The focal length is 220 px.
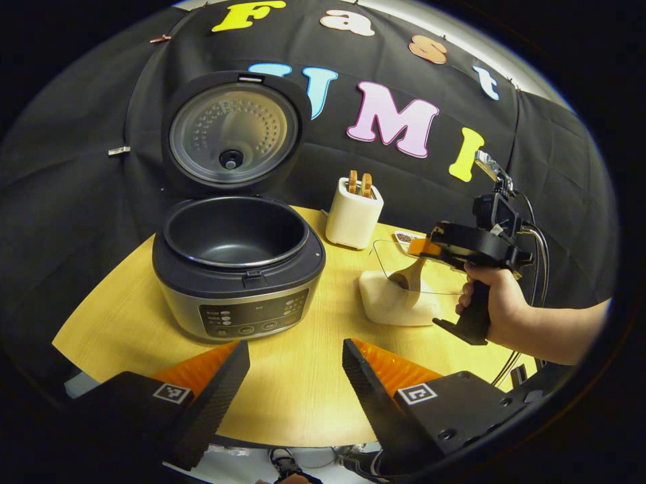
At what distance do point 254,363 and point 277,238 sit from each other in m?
0.239

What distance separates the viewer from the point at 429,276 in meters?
0.549

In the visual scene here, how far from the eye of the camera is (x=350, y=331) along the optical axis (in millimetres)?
346

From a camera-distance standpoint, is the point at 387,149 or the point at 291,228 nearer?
the point at 291,228

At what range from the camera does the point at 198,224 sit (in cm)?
31.3

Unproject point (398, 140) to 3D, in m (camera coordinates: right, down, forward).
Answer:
(0.297, -0.429, 0.696)

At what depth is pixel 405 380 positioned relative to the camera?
3.18 inches

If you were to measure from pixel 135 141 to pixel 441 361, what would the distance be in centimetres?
120.5

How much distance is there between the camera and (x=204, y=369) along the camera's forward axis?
0.279 ft

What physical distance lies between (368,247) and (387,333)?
325mm

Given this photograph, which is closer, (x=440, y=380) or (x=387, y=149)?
(x=440, y=380)

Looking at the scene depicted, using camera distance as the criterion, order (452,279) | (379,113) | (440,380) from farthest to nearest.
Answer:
(379,113) > (452,279) > (440,380)

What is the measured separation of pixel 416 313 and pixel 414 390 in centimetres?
33.6

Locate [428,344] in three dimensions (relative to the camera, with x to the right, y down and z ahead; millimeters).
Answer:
(217, 224, 343)

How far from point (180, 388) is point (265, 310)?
169mm

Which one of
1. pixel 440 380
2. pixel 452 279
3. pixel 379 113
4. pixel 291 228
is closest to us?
pixel 440 380

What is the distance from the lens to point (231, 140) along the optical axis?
28.7cm

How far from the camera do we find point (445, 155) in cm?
72.6

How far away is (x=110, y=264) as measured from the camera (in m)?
0.543

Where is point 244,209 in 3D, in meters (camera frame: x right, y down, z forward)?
(-0.137, -0.067, 0.359)

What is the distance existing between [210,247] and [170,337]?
0.194 m

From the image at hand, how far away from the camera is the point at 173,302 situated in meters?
0.195

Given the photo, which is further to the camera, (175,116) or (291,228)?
(291,228)
